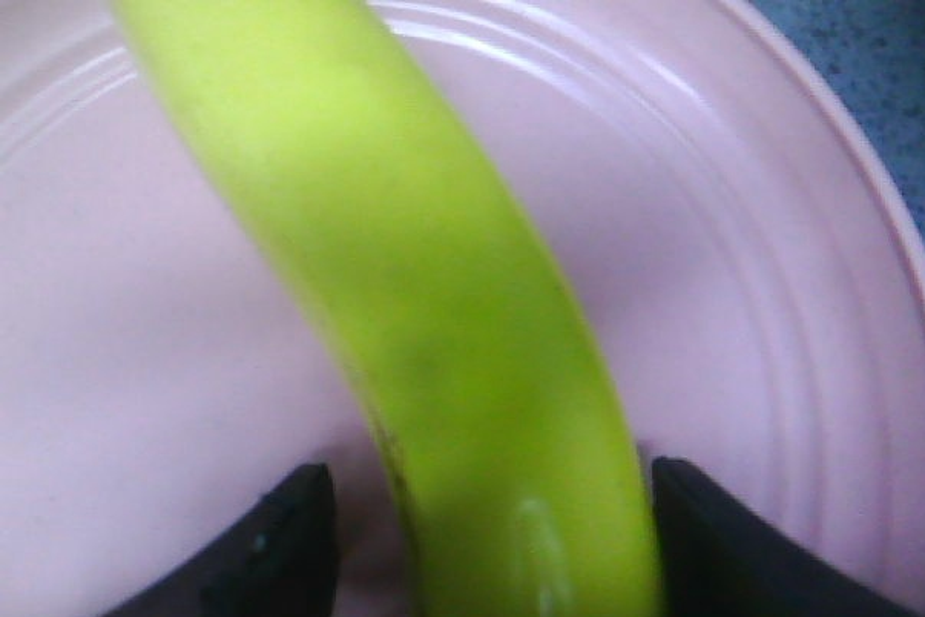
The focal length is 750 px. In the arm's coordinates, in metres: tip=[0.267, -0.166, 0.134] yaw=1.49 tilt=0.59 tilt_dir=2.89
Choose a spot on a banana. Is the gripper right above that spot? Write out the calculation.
Banana: pixel (460, 398)
Going straight down, the gripper lands at: (489, 553)
Gap right in the image ≈ -0.009 m
Gap up in the image ≈ 0.019 m
Image right, in the arm's axes = (cos(yaw), sin(yaw)) = (cos(1.49), sin(1.49)) = (0.081, 0.997)
Image up, in the arm's axes = (-sin(yaw), cos(yaw)) = (-0.997, 0.081)
Move = gap right × image right + gap up × image up = -0.009 × (0.081, 0.997) + 0.019 × (-0.997, 0.081) = (-0.020, -0.007) m
Goal = tip + move = (0.267, -0.166) + (-0.020, -0.007) = (0.247, -0.173) m
Distance to move = √((-0.020)² + (-0.007)²) = 0.021 m
Lined up (within 0.02 m)? 0.021 ≥ 0.02, so no
